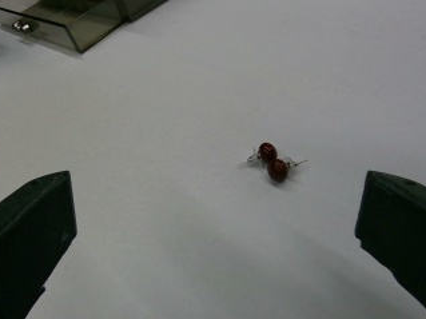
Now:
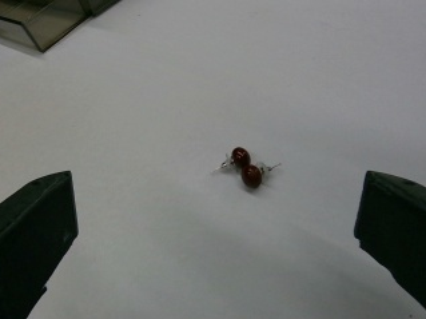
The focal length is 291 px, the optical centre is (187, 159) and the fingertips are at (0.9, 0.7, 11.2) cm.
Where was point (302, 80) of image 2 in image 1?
[330, 84]
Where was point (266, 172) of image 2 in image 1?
[292, 167]
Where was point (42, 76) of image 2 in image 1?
[77, 75]
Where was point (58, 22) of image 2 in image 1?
[96, 26]
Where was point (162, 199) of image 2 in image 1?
[188, 188]
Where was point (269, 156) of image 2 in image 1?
[296, 152]
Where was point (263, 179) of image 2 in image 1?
[289, 173]
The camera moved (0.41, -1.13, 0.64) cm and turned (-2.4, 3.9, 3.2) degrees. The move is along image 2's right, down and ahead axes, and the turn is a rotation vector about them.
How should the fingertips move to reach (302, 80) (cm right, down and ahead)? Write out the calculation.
Same point in image 1: (330, 84)
Lens distortion: small
Corrected for the turn = (330, 84) rotated by (2.4, -3.9, -3.2) degrees = (303, 66)
Disparity in y = 66 − 80 = -14 px
Pixels from centre = 66 − 159 = -93 px
Depth = (focal length × move down − pixels from centre × move ahead) ÷ disparity = (291 × (-1.13) − (-93) × 0.64) ÷ (-14) = (-328.83 − (-59.52)) ÷ (-14) = -269.31 ÷ (-14) = 19.2 cm
Right of the camera = (x − centre x) × depth ÷ focal length = (302 − 187) × 19.2 ÷ 291 = 7.6 cm
Down from the camera = (y − centre y) × depth ÷ focal length = (80 − 159) × 19.2 ÷ 291 = -5.2 cm
Offset = (right, down, depth) − fingertips = (7.6, -5.2, 19.2) − (0.9, 0.7, 11.2) = (6.7, -5.9, 8.0) cm
Between the fingers? no
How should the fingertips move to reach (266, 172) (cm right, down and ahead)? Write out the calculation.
Same point in image 1: (292, 167)
Lens distortion: small
Corrected for the turn = (292, 167) rotated by (2.4, -3.9, -3.2) degrees = (270, 150)
Disparity in y = 150 − 172 = -22 px
Pixels from centre = 150 − 159 = -9 px
Depth = (focal length × move down − pixels from centre × move ahead) ÷ disparity = (291 × (-1.13) − (-9) × 0.64) ÷ (-22) = (-328.83 − (-5.76)) ÷ (-22) = -323.07 ÷ (-22) = 14.7 cm
Right of the camera = (x − centre x) × depth ÷ focal length = (266 − 187) × 14.7 ÷ 291 = 4.0 cm
Down from the camera = (y − centre y) × depth ÷ focal length = (172 − 159) × 14.7 ÷ 291 = 0.7 cm
Offset = (right, down, depth) − fingertips = (4.0, 0.7, 14.7) − (0.9, 0.7, 11.2) = (3.1, 0.0, 3.5) cm
Between the fingers? no
